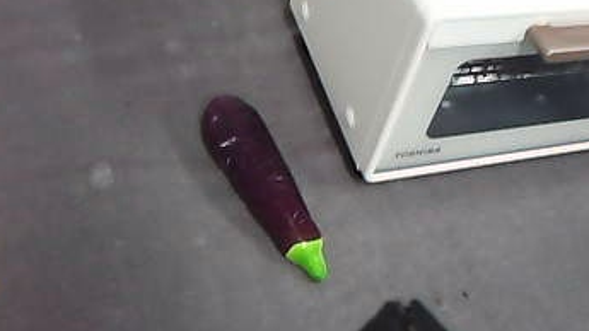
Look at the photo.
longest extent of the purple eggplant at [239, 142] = 16.2 cm
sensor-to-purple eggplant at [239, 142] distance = 58.1 cm
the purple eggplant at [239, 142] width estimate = 3.8 cm
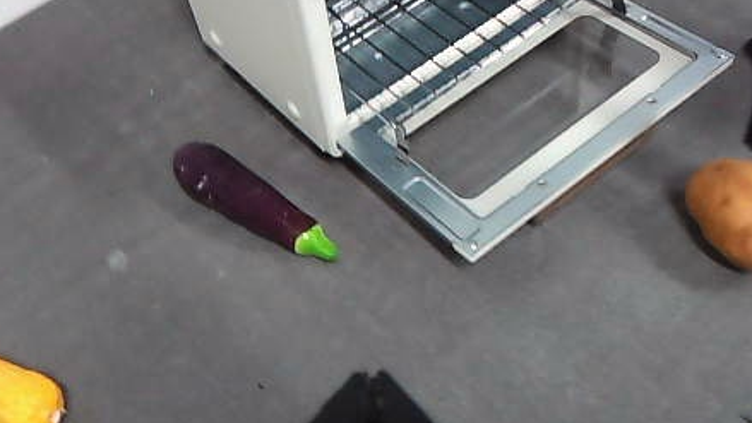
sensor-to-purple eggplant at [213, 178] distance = 62.4 cm
